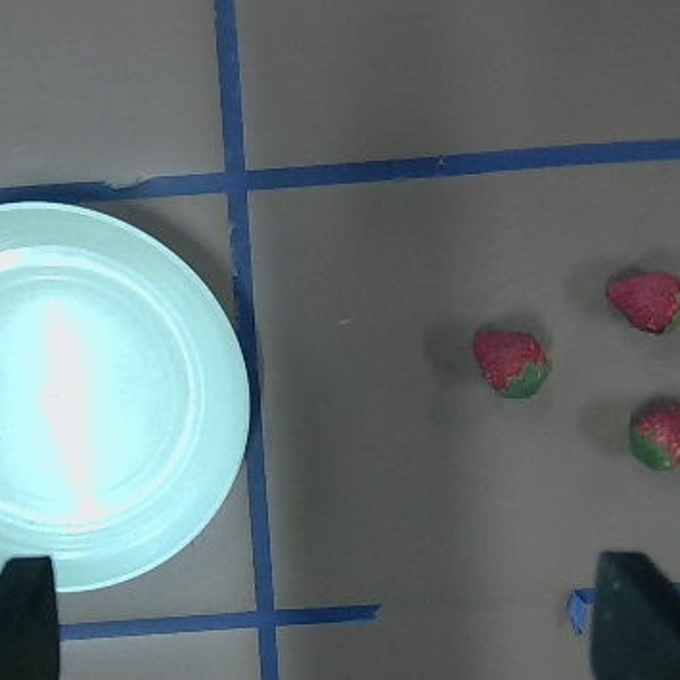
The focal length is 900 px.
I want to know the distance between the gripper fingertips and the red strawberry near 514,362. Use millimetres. about 297 mm
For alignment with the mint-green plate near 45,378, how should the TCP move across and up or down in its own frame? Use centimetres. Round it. left 13 cm / down 3 cm
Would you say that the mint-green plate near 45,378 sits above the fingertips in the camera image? yes
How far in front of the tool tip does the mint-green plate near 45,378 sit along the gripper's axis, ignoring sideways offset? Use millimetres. about 292 mm
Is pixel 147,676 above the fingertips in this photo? no
